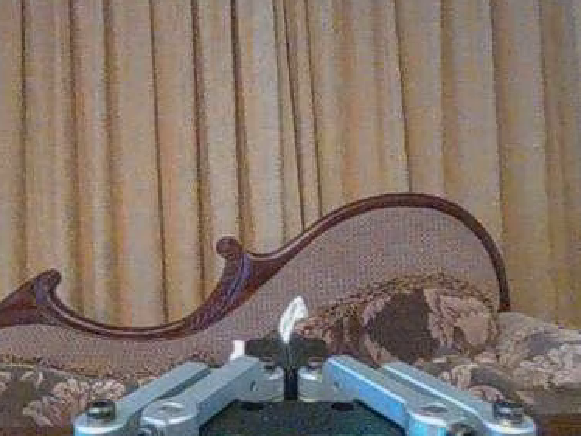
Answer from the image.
distance pixel (243, 238) and pixel (22, 169)
Report lengths in meters. Roughly is fine. Tell me briefly. -> approx 0.9 meters
Check: pixel (84, 95) nearer than 1 meter to camera? -> no
Let me know the depth of pixel (490, 84). Report lengths in meters. Roughly is fine. Tell me briefly. -> Roughly 2.4 meters from the viewpoint.
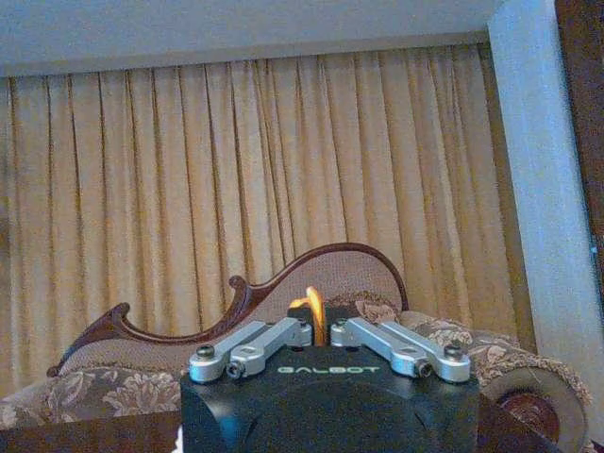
distance pixel (95, 288) and pixel (95, 209)
Report lengths in meters. Roughly is fine. Tell me briefly. -> approx 0.5 meters
Check: pixel (194, 130) nearer than 2 meters to camera? -> no
Let me know the depth of pixel (95, 288). Report lengths in meters. Roughly is fine. Tell me briefly. -> Roughly 2.3 meters from the viewpoint.
